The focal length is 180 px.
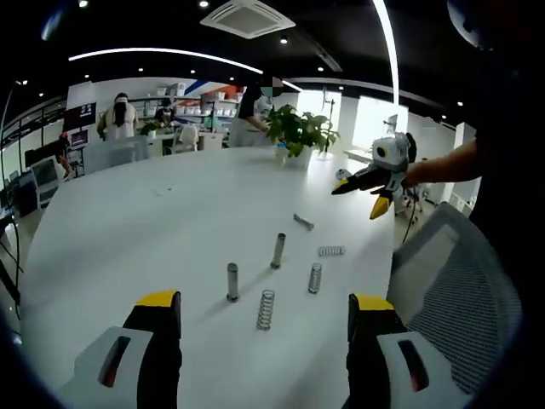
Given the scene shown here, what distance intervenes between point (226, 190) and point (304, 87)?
604.0 cm

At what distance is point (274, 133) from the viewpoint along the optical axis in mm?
874

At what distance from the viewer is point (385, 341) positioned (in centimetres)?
5.2

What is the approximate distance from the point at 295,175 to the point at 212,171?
357 mm

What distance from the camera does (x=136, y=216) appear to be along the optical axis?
0.336m

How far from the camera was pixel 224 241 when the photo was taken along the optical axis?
0.310 meters

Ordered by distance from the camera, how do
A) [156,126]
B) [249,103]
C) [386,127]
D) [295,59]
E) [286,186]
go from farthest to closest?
[295,59]
[386,127]
[156,126]
[249,103]
[286,186]

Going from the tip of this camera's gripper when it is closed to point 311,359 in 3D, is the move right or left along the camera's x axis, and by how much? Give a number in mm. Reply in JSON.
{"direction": "right", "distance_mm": 40}

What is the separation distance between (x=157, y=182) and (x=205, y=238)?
38.4 centimetres

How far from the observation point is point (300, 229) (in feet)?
1.233

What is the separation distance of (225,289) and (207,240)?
0.372 ft

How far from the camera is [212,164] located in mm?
808

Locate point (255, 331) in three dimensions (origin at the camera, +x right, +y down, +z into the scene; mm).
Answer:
(-17, 133, 169)

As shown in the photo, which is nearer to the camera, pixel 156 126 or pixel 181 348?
pixel 181 348

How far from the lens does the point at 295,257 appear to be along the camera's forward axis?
0.293 m

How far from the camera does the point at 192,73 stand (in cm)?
358.3

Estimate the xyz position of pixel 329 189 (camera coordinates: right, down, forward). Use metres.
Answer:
(0.229, -0.083, 0.659)

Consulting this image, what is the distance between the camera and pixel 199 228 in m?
0.332

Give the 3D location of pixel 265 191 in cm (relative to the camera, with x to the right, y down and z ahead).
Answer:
(-1.5, -6.2, 55.7)

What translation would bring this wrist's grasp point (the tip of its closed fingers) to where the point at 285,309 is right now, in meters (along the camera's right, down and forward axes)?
(0.016, 0.064, 0.084)

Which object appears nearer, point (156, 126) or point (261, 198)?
point (261, 198)

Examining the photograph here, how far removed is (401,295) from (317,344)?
0.195 metres

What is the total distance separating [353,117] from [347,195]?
190.96 inches

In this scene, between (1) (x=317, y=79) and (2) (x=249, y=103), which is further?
(1) (x=317, y=79)

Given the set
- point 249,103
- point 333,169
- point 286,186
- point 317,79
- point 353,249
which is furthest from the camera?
point 317,79

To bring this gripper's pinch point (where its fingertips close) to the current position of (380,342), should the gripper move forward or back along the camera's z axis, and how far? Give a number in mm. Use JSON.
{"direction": "back", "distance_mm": 63}

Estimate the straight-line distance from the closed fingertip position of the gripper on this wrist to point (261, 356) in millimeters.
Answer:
94
